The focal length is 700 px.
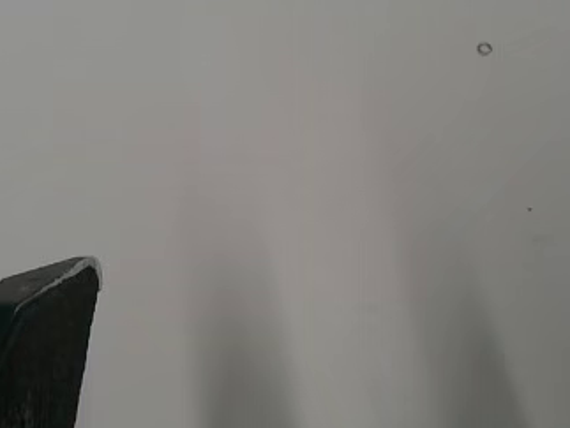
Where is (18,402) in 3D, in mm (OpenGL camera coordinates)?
(-27, -19, -69)

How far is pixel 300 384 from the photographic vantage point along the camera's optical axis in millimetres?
147

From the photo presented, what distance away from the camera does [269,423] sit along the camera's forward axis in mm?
146

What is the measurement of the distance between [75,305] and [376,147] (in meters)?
0.09

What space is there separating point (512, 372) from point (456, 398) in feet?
0.04

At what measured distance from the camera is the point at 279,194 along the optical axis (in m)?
0.17

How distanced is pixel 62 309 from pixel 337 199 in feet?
0.28

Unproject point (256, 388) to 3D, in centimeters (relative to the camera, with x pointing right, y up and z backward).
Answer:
(-0.6, -3.8, -14.9)

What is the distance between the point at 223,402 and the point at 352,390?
1.11 inches

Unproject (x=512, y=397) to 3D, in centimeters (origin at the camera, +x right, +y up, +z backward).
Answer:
(4.4, -3.5, -13.4)

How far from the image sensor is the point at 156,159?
176 millimetres

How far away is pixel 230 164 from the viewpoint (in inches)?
6.66

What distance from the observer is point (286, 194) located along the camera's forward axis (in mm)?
164

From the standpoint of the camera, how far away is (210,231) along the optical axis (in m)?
0.17

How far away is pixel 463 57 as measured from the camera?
161 mm

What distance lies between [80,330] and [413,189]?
8.6 cm

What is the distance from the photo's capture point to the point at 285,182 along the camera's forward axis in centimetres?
16.6
